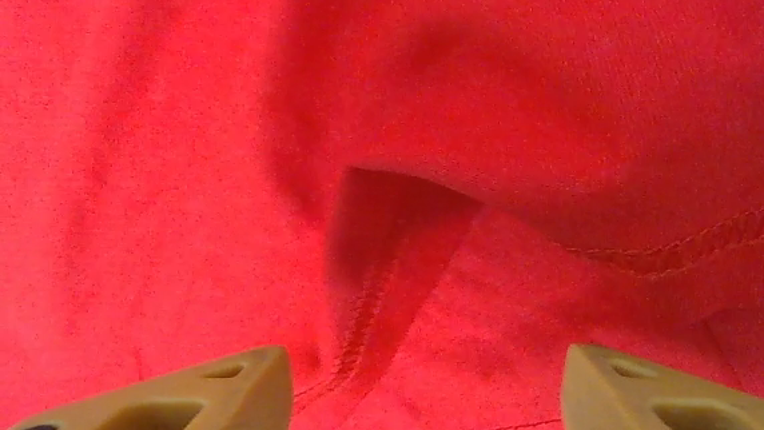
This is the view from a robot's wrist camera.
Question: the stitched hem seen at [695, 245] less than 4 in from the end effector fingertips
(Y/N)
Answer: Y

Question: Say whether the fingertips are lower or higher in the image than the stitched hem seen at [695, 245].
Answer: lower

